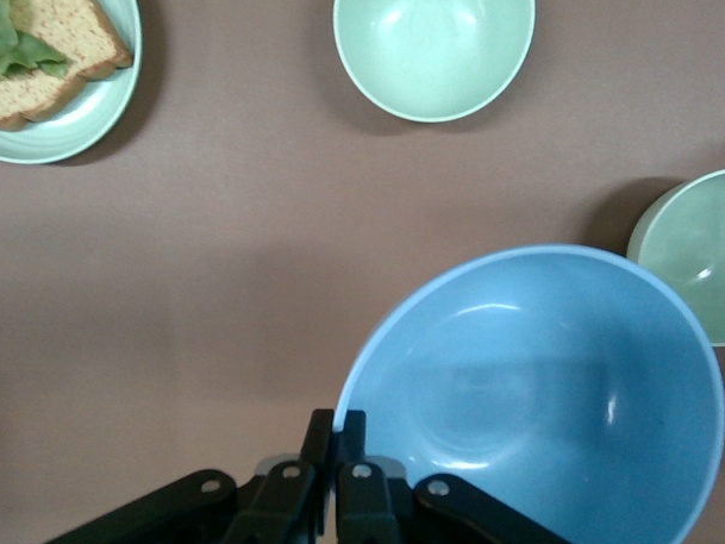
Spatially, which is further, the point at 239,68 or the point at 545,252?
the point at 239,68

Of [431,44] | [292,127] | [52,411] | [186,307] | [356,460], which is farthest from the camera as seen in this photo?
[52,411]

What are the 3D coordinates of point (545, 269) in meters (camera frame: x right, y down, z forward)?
(0.065, -0.001, 0.162)

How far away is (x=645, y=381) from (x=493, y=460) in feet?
0.230

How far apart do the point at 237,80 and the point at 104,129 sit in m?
0.110

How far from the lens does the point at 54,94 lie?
1.180 ft

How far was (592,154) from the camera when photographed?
37.6 centimetres

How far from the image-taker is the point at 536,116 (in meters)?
0.372

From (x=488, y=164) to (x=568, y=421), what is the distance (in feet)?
0.802

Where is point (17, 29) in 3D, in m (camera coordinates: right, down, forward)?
(-0.259, -0.183, 0.351)

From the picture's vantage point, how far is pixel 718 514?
430 millimetres

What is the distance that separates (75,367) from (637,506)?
1.491ft

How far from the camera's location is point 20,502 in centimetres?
46.2

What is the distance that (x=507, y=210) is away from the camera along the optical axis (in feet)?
1.271

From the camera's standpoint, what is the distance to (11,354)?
430mm

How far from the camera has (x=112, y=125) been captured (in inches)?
15.18

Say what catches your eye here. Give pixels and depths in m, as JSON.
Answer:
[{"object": "green bowl", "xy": [697, 255], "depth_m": 0.378}]

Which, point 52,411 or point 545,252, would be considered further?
point 52,411
